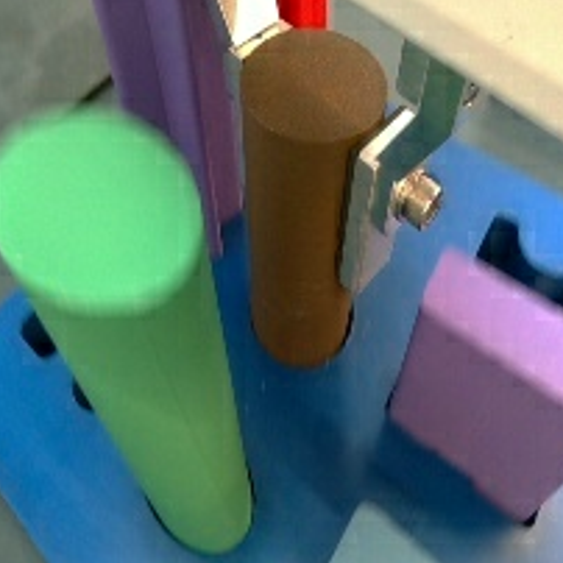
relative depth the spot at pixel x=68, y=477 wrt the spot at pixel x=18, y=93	-165 millimetres.
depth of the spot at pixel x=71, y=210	70 millimetres.
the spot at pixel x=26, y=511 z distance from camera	145 millimetres.
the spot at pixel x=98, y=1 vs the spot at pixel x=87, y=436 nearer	The spot at pixel x=98, y=1.
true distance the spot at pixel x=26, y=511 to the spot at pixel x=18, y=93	256 millimetres.
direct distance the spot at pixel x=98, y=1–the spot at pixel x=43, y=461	117 millimetres.
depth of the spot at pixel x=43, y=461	154 millimetres.
